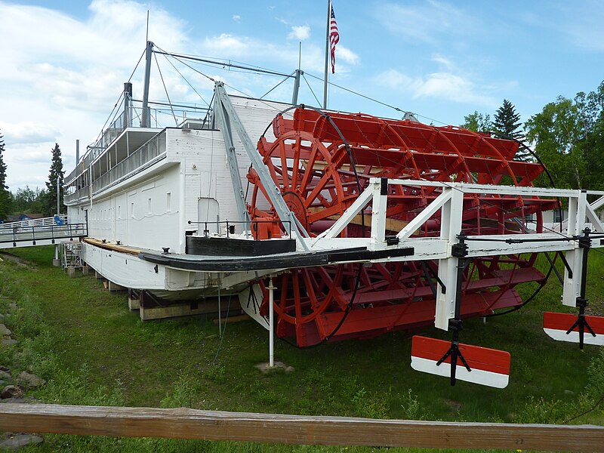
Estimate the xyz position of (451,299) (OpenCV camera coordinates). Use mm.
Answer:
(1241, 606, 3666)

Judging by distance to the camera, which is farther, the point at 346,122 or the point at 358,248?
the point at 346,122

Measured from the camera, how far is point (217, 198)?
661 centimetres

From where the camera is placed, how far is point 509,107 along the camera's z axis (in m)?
29.4

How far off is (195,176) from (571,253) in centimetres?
488

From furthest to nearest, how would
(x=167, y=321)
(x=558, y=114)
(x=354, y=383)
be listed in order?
(x=558, y=114), (x=167, y=321), (x=354, y=383)

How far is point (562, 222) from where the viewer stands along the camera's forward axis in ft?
19.2

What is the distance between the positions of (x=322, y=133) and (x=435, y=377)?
11.1 ft

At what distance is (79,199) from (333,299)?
14.3 meters

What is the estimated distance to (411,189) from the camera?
7.24 meters

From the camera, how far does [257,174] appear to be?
6.04 m

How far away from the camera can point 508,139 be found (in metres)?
7.07

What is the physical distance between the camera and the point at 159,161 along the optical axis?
21.6 ft

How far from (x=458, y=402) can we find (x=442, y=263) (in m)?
1.89

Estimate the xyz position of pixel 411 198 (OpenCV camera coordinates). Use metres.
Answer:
(1.26, -0.33, 5.07)

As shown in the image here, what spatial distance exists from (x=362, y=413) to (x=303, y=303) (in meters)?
2.38

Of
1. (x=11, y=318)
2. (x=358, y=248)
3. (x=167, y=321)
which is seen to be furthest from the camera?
(x=167, y=321)

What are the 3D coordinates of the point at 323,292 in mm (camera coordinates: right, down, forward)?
(330, 1012, 6750)

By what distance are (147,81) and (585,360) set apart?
885cm

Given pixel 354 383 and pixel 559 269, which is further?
pixel 559 269

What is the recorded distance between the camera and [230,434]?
1.66 meters

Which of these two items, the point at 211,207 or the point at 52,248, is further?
the point at 52,248

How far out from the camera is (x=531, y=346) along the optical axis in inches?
255
